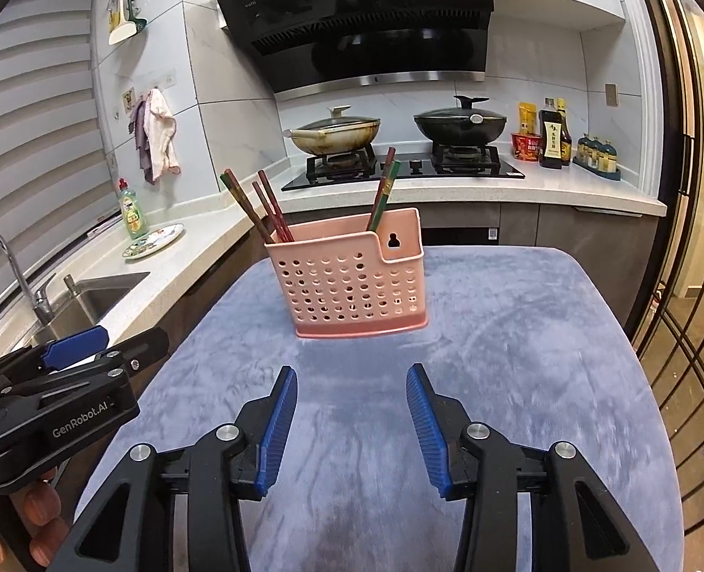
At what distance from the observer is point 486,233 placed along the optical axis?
789 mm

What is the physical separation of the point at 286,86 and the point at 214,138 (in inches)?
19.56

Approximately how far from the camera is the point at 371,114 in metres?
1.167

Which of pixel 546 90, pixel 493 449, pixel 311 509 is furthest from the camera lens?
pixel 546 90

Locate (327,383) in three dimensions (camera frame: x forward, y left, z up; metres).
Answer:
(0.342, 0.028, -0.114)

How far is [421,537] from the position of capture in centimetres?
17.8

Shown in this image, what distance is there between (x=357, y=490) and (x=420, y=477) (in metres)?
0.057

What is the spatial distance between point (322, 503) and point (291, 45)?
4.316 feet

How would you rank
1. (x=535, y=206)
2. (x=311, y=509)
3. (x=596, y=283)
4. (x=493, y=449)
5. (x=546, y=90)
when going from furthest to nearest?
(x=546, y=90) → (x=596, y=283) → (x=535, y=206) → (x=311, y=509) → (x=493, y=449)

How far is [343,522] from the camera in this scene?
0.660 ft

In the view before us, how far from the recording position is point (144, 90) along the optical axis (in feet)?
2.212

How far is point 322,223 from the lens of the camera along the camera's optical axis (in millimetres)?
392

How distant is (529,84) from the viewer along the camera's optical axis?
36.67 inches

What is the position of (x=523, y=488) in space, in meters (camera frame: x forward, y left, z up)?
(0.062, -0.049, -0.057)

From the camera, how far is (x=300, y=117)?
1.221 metres

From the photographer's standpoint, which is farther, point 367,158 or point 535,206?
point 367,158

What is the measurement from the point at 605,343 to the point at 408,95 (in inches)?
46.94

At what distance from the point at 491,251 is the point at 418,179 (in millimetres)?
371

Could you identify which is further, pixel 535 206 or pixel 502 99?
pixel 502 99

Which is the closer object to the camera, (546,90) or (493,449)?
(493,449)

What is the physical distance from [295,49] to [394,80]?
1.374 ft

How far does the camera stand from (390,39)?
855 millimetres

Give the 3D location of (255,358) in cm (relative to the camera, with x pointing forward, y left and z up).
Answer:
(40.0, 13.4, -9.9)
